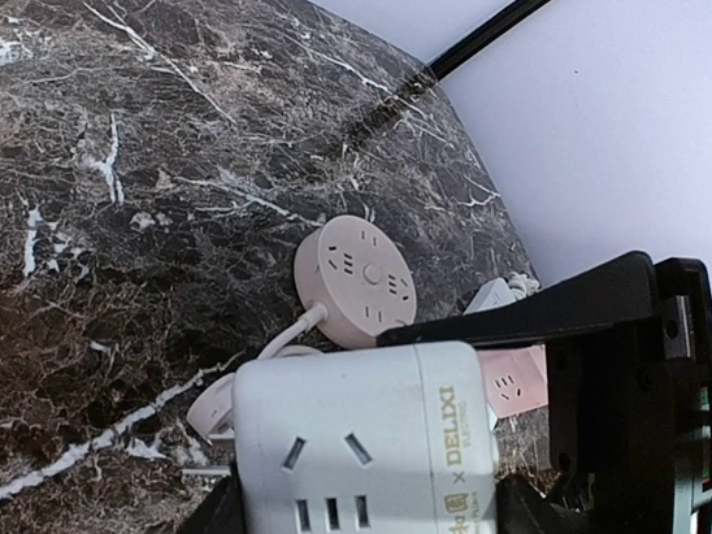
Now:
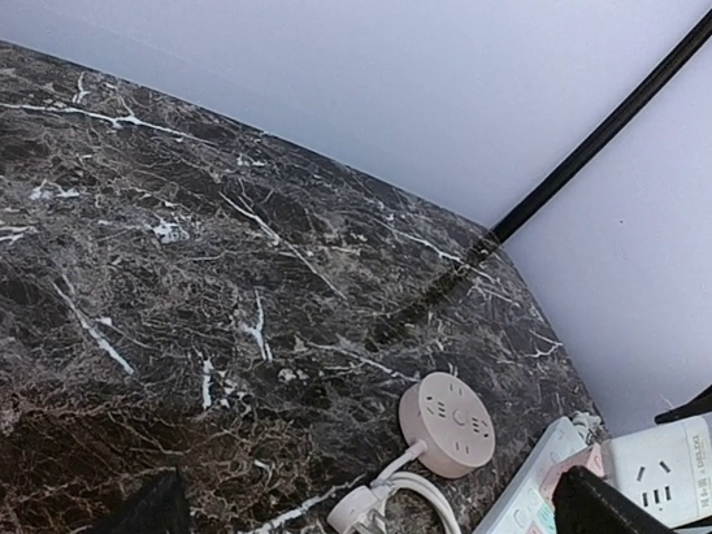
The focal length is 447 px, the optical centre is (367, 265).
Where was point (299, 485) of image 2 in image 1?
[152, 372]
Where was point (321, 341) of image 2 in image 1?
[195, 174]
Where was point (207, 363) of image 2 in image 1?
[33, 213]
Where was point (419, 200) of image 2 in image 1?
[344, 22]
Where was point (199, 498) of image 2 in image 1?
[17, 402]
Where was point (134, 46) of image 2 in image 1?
out of view
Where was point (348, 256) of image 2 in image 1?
[245, 74]
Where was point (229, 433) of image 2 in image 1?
[57, 307]
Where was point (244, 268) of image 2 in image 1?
[101, 87]
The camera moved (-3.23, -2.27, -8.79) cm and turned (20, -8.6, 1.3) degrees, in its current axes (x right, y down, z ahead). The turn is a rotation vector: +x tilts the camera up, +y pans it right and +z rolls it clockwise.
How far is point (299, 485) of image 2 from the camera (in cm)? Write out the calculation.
Match in image 1: (152, 372)
Lens distortion: too large to triangulate
Estimated depth ≈ 27.9 cm
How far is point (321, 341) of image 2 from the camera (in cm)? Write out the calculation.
Match in image 1: (195, 174)
Lens distortion: too large to triangulate
Estimated depth ≈ 39.0 cm
